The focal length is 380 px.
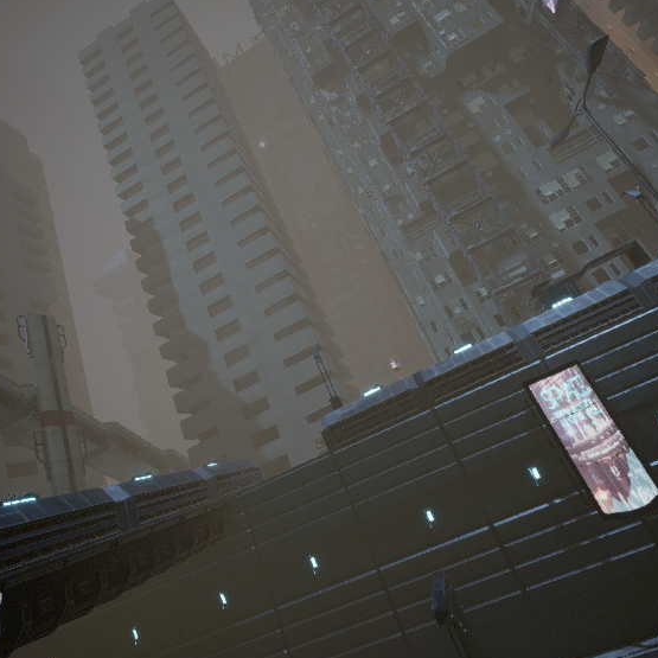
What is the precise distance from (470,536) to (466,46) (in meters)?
42.8

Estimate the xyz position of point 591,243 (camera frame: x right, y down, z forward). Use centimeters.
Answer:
(2265, -735, 3278)

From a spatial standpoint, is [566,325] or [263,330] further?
[263,330]

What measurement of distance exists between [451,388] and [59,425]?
26.3 meters

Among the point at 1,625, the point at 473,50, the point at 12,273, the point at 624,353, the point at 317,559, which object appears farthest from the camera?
the point at 12,273

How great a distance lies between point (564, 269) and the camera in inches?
1295

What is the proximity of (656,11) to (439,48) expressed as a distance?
103 feet

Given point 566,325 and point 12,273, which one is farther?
point 12,273

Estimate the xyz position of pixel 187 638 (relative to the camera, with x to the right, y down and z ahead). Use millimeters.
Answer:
(-7900, 17362, 21049)

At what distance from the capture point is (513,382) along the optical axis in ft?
62.4

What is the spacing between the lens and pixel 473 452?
62.3 ft

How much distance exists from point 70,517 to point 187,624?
12.9m

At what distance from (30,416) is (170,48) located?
172 ft

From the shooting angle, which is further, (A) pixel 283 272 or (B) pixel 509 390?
(A) pixel 283 272

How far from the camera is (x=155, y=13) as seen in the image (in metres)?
56.9

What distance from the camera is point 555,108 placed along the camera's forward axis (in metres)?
40.4

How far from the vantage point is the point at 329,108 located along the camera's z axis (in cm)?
4385

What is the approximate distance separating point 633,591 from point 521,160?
34244 mm

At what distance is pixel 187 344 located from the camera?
137 ft

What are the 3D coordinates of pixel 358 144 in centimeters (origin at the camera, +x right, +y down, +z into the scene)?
(326, -2018, 4176)

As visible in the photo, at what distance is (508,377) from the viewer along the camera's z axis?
19153mm

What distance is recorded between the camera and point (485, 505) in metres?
18.3

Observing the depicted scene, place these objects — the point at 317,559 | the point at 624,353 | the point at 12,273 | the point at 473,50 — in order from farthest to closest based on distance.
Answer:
1. the point at 12,273
2. the point at 473,50
3. the point at 317,559
4. the point at 624,353
